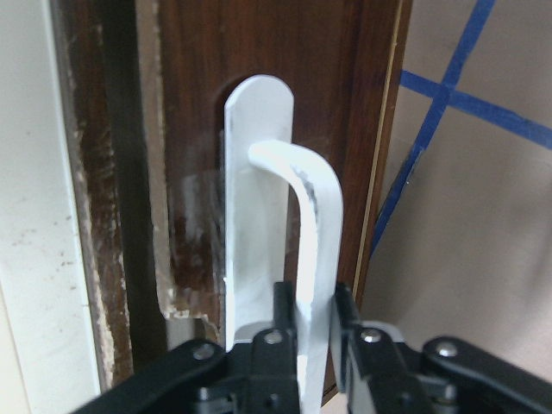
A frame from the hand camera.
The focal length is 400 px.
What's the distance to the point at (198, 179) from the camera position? It's 134 millimeters away.
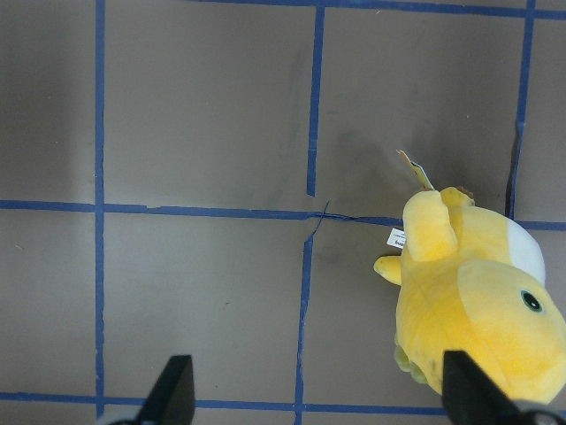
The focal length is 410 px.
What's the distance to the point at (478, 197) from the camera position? It's 476 millimeters away.
